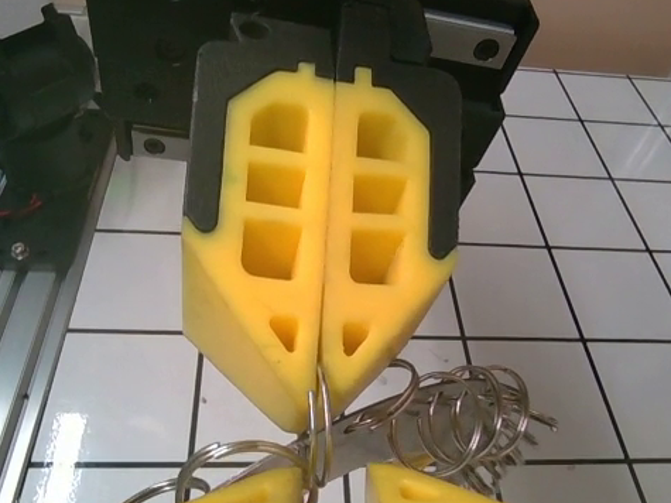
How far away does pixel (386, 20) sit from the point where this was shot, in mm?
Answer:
118
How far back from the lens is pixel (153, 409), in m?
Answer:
0.365
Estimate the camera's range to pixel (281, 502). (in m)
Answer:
0.074
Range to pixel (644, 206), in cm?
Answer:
56.8
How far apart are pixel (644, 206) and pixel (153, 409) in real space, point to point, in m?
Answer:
0.501
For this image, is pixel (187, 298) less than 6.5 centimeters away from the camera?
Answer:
no
